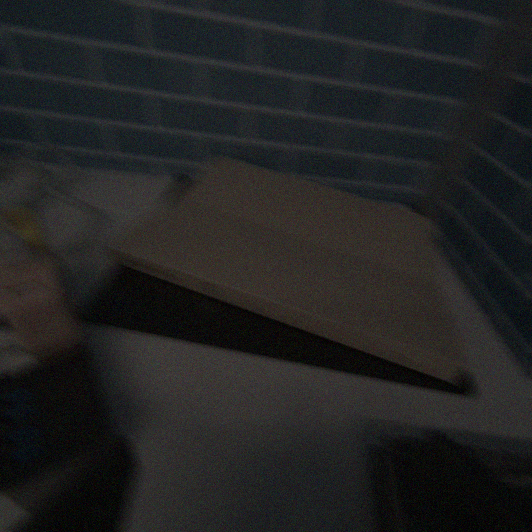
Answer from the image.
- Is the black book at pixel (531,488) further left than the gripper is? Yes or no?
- No.
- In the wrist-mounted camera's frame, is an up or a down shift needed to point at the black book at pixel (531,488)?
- Down.
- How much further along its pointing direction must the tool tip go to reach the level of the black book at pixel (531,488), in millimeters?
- 35 millimetres.
